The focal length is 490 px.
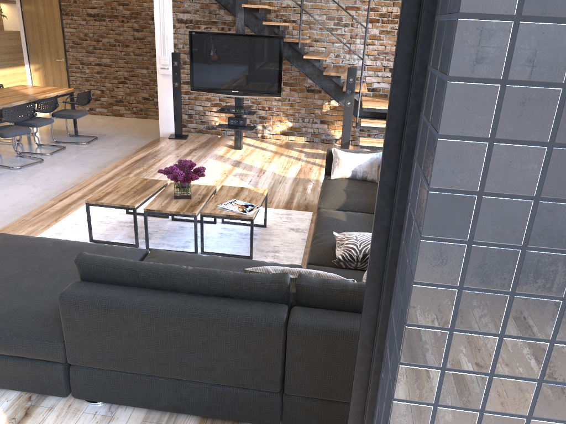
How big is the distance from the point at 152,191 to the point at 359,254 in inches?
75.8

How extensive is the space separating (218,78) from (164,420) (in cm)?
496

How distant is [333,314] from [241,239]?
6.92 ft

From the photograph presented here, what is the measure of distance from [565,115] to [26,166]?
22.5ft

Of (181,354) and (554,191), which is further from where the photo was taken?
(181,354)

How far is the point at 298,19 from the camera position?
19.4 ft

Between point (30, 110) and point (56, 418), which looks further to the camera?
point (30, 110)

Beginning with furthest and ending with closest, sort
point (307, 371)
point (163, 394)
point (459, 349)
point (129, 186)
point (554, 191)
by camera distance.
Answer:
point (129, 186)
point (163, 394)
point (307, 371)
point (459, 349)
point (554, 191)

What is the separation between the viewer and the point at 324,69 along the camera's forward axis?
701cm

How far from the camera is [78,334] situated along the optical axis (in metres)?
2.11

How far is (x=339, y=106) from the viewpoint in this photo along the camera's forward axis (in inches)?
283

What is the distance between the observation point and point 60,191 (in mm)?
5474

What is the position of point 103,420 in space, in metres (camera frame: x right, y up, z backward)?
(-0.80, -0.90, -2.18)

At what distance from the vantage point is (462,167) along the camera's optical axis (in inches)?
17.6

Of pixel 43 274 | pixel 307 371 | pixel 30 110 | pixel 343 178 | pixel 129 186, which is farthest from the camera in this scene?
pixel 30 110

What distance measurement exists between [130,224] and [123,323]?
89.3 inches

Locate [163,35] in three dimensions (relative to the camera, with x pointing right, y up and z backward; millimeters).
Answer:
(-1737, 2685, -7145)

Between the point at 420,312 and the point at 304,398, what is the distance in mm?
1701

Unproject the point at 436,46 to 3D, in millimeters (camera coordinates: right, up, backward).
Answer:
(154, 173, -491)

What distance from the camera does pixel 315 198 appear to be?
507 cm

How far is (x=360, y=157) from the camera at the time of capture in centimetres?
444

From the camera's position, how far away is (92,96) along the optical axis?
31.0ft

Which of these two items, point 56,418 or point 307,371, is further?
point 56,418
